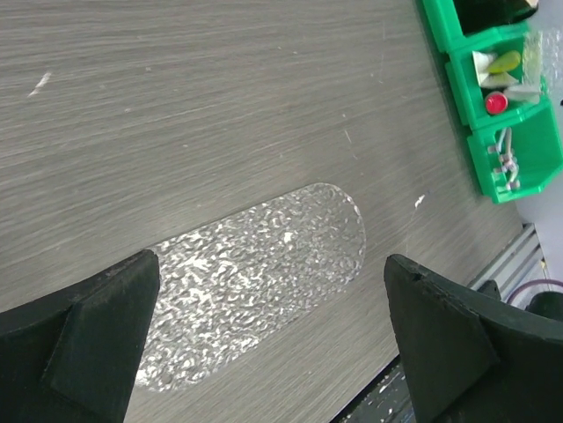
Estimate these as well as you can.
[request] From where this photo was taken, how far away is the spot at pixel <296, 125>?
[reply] roughly 408 mm
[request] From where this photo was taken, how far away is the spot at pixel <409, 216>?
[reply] roughly 504 mm
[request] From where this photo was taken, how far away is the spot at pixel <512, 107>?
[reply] roughly 581 mm
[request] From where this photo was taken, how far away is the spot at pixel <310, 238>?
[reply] roughly 399 mm
